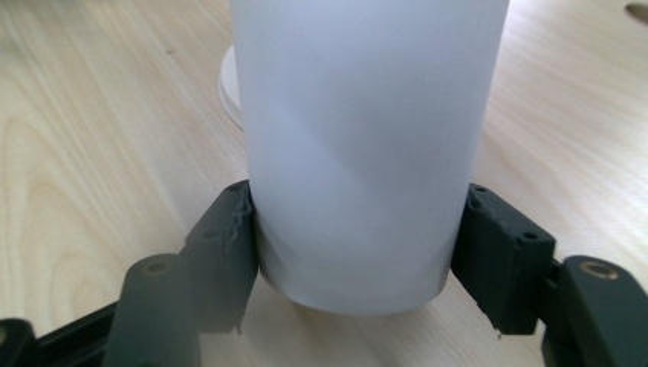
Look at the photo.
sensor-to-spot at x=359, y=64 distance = 0.054 m
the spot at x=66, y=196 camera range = 0.131 m
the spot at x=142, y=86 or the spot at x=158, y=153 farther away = the spot at x=142, y=86
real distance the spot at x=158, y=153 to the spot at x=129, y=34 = 0.102 m
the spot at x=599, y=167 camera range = 0.172 m
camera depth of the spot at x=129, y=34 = 0.199 m
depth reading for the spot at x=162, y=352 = 0.046 m
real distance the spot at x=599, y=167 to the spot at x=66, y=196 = 0.250 m
